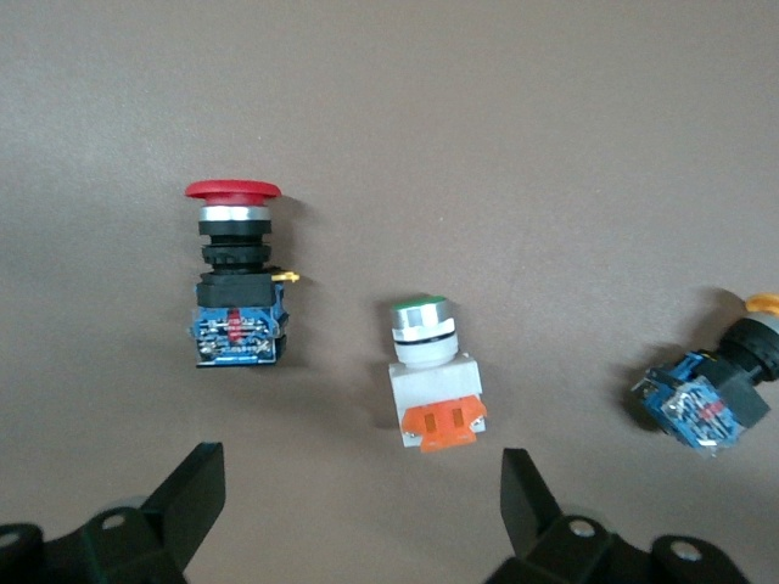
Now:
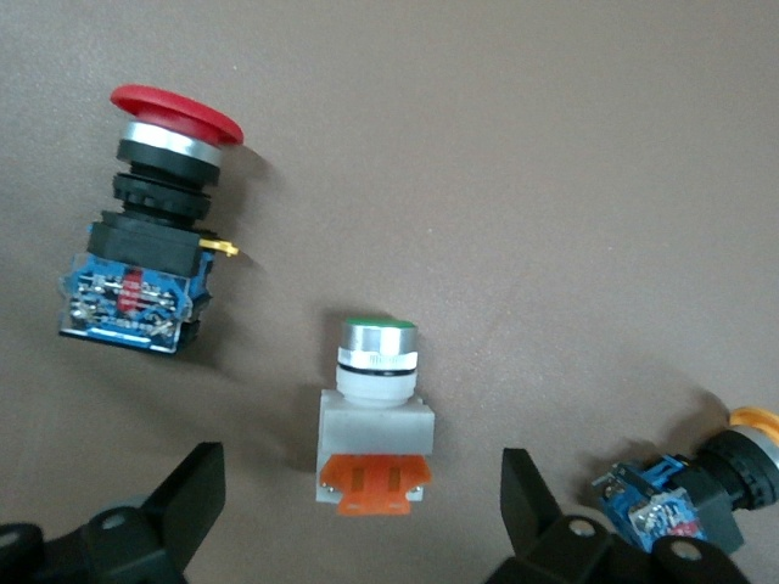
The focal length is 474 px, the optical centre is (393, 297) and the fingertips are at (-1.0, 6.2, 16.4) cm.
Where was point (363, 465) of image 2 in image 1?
[431, 412]
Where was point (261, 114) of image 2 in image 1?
[288, 168]
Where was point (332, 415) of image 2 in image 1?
[399, 380]
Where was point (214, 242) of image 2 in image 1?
[281, 275]
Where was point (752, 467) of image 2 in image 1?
[764, 345]
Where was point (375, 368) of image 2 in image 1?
[423, 337]
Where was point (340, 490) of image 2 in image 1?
[419, 434]
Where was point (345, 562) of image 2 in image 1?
[438, 487]
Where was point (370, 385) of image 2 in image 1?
[422, 351]
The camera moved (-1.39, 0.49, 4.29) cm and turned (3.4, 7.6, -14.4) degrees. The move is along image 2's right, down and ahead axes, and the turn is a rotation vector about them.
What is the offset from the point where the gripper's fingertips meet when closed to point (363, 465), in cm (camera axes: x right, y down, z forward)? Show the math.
Match in image 1: (431, 412)
Lens distortion: small
With the camera's turn undone = (431, 412) rotated by (-3.4, -7.6, 14.4) degrees = (335, 440)
Shift in x = 335 - 363 = -28 px
Pixels from centre = 335 - 393 = -58 px
Depth = (focal length * move right - pixels from centre * move ahead) / shift = (474 * (-1.39) - (-58) * 4.29) / (-28) = (-658.86 - (-248.82)) / (-28) = -410.04 / (-28) = 14.6 cm
Right of the camera = (x - centre x) * depth / focal length = (363 - 393) * 14.6 / 474 = -0.9 cm
Down from the camera = (y - centre y) * depth / focal length = (465 - 297) * 14.6 / 474 = 5.2 cm
From the fingertips = (right, down, depth) - fingertips = (-0.9, 5.2, 14.6) - (-1.0, 6.2, 16.4) = (0.1, -1.0, -1.8) cm
Would closing now pinch that exact spot? maybe
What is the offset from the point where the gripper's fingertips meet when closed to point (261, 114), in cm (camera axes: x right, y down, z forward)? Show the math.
Match in image 1: (288, 168)
Lens distortion: small
With the camera's turn undone = (288, 168) rotated by (-3.4, -7.6, 14.4) degrees = (256, 163)
Shift in y = 163 - 114 = 49 px
Pixels from centre = 163 - 297 = -134 px
Depth = (focal length * move down - pixels from centre * move ahead) / shift = (474 * 0.49 - (-134) * 4.29) / 49 = (232.26 - (-574.86)) / 49 = 807.12 / 49 = 16.5 cm
Right of the camera = (x - centre x) * depth / focal length = (261 - 393) * 16.5 / 474 = -4.6 cm
Down from the camera = (y - centre y) * depth / focal length = (114 - 297) * 16.5 / 474 = -6.4 cm
From the fingertips = (right, down, depth) - fingertips = (-4.6, -6.4, 16.5) - (-1.0, 6.2, 16.4) = (-3.6, -12.6, 0.1) cm
Would closing now pinch that exact spot? no
